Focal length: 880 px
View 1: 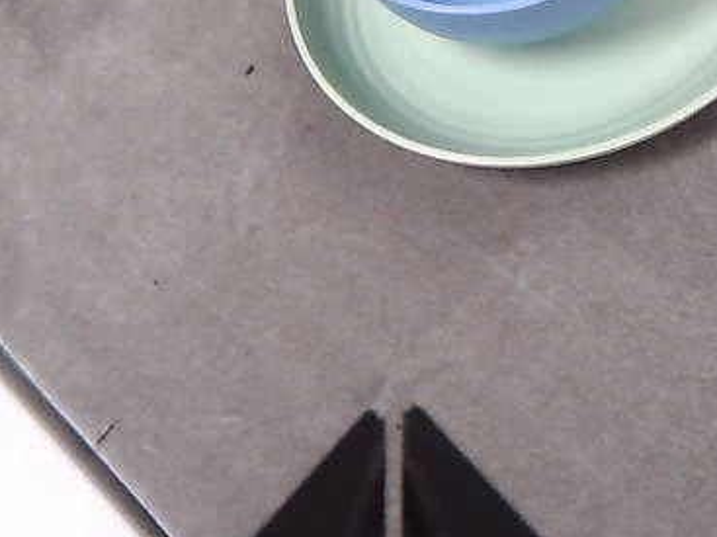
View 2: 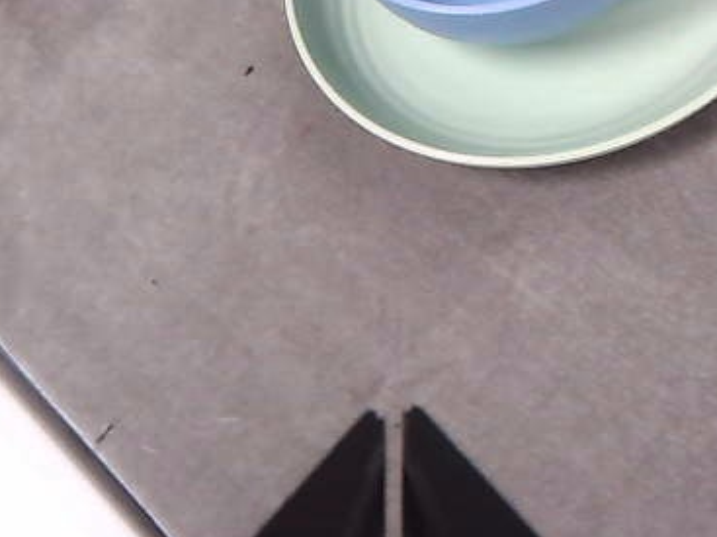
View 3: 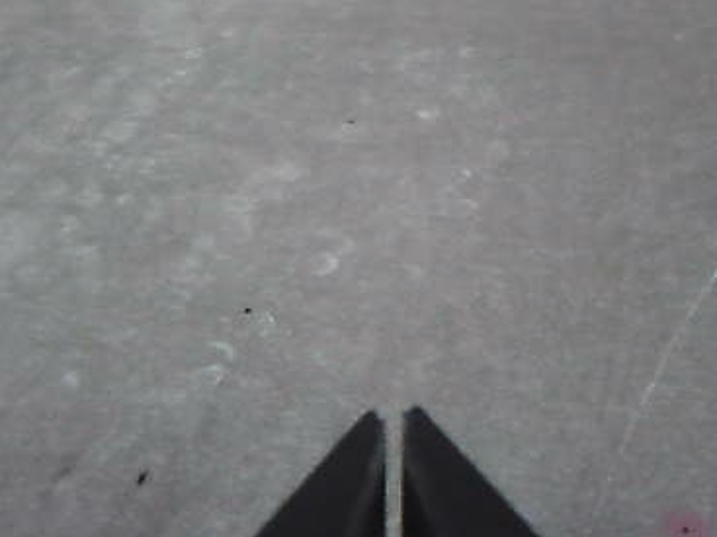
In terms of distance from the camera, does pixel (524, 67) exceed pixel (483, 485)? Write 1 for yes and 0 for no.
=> 1
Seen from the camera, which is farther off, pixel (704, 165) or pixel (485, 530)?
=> pixel (704, 165)
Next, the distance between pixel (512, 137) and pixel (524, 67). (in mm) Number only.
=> 87
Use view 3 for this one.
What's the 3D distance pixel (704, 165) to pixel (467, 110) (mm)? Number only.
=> 124
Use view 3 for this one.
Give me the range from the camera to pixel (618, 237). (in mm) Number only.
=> 363
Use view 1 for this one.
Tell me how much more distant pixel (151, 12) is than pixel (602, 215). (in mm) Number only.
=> 102
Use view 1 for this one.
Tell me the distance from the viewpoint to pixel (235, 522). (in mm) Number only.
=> 311
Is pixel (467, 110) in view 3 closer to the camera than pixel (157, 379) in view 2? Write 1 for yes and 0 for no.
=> 0
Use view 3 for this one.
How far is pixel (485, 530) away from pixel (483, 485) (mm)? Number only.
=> 11
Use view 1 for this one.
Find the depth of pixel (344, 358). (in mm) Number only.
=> 317
